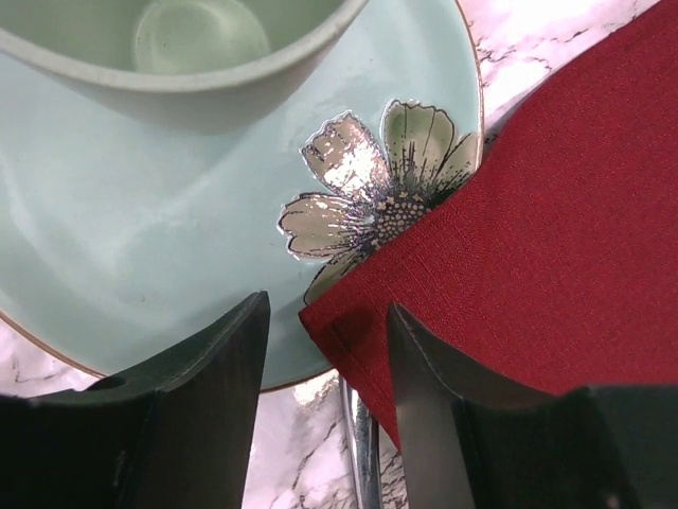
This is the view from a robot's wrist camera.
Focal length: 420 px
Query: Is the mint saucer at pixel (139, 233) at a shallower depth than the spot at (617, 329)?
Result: yes
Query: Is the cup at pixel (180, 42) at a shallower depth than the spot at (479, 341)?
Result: yes
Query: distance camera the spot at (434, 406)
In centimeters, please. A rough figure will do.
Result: about 6 cm
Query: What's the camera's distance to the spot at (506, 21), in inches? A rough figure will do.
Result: about 7 in
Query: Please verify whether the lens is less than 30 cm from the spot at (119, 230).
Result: yes
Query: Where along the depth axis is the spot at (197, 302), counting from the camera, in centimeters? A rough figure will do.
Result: about 16 cm
